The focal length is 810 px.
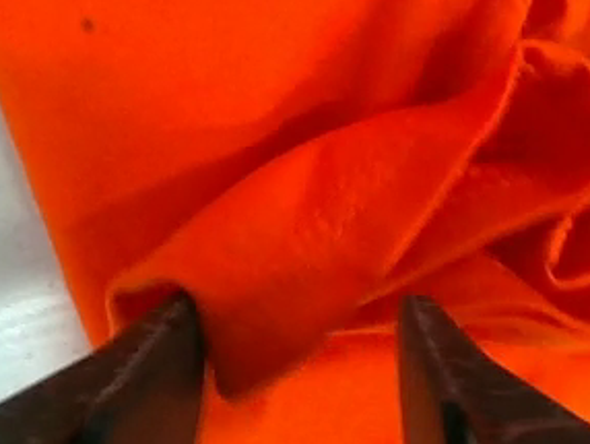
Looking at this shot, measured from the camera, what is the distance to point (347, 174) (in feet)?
0.50

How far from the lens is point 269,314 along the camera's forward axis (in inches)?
5.84

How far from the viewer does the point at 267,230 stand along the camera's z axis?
0.15 metres

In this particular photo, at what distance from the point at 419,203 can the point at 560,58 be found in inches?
1.90

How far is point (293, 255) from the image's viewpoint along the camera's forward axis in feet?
0.48

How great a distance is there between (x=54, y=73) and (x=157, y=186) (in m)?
0.03

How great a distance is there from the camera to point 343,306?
0.488ft

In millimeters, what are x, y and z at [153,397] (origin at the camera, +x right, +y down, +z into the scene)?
(-20, 25, 116)

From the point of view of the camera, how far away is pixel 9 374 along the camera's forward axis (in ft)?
0.57

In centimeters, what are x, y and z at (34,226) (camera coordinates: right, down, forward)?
(-5.2, 0.1, 16.4)

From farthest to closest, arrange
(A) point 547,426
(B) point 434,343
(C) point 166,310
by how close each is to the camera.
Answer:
(C) point 166,310 > (B) point 434,343 > (A) point 547,426

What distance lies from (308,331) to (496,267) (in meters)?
0.05

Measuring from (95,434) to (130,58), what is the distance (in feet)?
0.28

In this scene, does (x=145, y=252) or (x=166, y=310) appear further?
(x=145, y=252)

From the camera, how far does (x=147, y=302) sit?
6.11 inches

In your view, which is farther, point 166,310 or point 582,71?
point 582,71

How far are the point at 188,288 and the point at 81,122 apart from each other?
0.04 meters

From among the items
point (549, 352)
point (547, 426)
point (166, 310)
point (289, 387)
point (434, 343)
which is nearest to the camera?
point (547, 426)

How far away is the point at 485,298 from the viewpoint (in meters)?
0.17

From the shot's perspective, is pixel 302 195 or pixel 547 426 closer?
pixel 547 426

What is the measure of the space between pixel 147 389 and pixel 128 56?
2.75 inches

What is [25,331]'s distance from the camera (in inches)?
6.76

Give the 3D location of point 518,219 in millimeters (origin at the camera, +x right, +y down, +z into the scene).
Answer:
(45, 0, 160)
